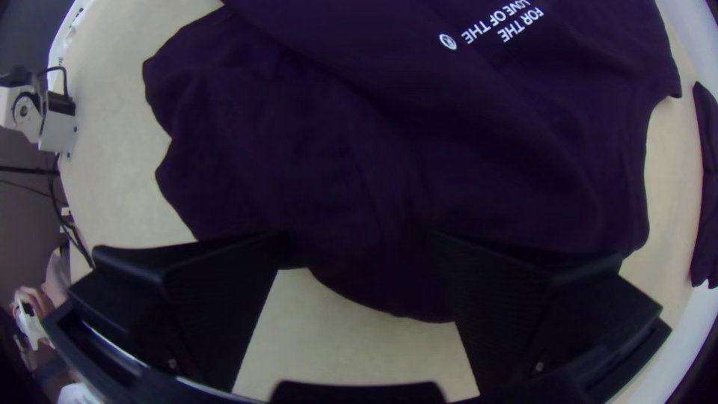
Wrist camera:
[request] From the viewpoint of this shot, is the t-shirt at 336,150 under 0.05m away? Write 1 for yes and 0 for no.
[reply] 0
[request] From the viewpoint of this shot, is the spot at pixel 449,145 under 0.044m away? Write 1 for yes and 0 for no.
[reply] 0
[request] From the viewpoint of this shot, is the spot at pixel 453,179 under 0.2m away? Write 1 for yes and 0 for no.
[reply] 1
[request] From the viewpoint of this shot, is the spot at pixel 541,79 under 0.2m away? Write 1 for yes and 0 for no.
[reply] 1
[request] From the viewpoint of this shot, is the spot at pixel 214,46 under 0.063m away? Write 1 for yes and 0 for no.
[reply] 0
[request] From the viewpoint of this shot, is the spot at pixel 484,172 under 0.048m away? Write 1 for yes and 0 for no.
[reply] 0
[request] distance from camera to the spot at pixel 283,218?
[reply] 0.108m
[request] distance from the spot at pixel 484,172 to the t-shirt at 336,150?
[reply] 0.065m
